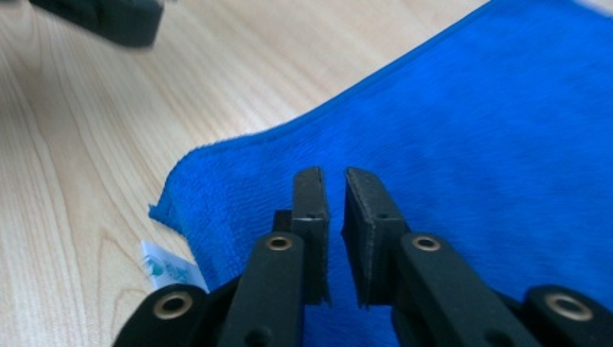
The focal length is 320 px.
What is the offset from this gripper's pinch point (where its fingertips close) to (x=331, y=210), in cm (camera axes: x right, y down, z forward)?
(0.2, 0.9, 1.7)

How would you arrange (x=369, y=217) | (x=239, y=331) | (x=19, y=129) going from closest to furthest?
(x=239, y=331) < (x=369, y=217) < (x=19, y=129)

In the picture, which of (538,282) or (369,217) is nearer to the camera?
(369,217)

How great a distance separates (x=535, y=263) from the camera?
12.1 cm

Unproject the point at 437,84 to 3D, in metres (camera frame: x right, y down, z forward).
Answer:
(0.074, -0.050, 0.176)

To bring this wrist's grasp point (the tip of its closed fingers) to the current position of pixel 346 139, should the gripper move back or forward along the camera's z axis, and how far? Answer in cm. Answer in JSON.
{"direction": "forward", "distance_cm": 4.7}

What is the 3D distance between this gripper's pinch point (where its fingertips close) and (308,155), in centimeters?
4.6

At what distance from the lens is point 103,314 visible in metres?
0.124

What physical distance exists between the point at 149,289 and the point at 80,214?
0.055 m

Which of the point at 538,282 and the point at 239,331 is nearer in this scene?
the point at 239,331

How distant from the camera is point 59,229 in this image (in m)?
0.145

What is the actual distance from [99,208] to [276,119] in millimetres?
98

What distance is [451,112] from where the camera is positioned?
6.49 inches

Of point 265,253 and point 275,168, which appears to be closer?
point 265,253

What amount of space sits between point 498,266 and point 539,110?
0.093m

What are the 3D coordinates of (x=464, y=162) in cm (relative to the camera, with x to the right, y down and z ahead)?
(7.5, -0.5, 14.8)

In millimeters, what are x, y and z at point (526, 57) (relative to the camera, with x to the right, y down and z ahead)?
(130, -68, 183)

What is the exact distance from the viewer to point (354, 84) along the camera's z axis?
0.591ft

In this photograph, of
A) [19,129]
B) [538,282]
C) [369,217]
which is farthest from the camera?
[19,129]

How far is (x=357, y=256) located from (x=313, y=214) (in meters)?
0.018

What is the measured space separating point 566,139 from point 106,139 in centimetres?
23.7

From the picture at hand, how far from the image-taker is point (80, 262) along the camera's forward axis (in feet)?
0.445

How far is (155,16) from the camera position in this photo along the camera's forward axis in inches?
4.69

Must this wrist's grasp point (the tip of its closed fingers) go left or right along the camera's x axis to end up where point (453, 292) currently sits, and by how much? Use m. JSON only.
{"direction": "right", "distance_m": 0.017}

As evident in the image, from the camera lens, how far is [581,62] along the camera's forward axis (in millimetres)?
178

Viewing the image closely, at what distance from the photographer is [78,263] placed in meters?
0.135

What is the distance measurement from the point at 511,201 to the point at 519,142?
0.117 feet
